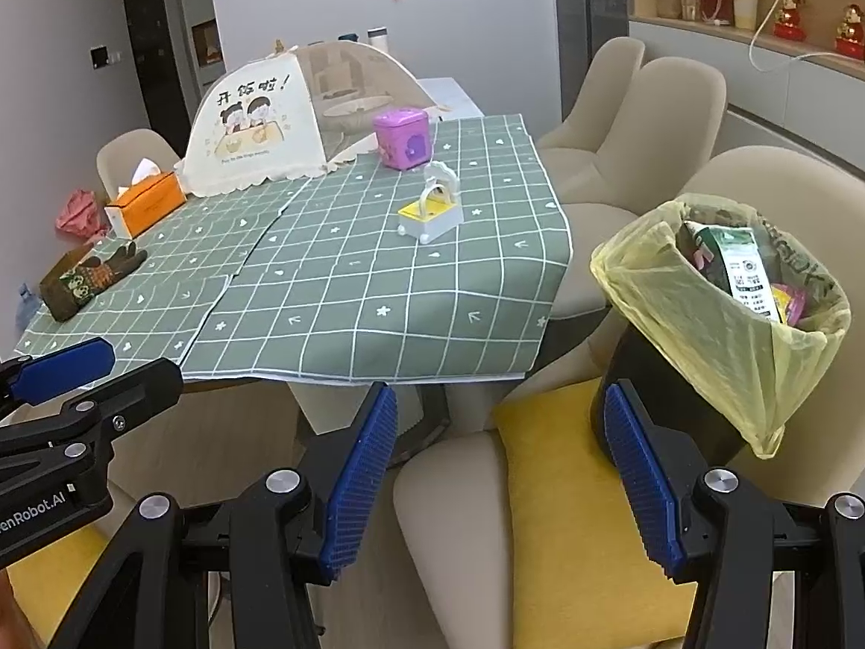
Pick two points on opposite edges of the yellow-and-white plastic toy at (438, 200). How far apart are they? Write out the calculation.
Real span ≈ 9.3 cm
Edge pixels: (416, 238), (455, 174)
Apparent span = √((455 − 416)² + (238 − 174)²) = 75 px
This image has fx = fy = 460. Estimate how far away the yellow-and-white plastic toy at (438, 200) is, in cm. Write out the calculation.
Depth = focal length × real span / apparent span = 460 × 9.3 / 75 = 57.0 cm
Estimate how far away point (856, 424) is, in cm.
33.2
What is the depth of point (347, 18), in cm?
199.9
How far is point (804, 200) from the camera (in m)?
0.431
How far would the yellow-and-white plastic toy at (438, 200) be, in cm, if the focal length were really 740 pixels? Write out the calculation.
Depth = focal length × real span / apparent span = 740 × 9.3 / 75 = 91.8 cm
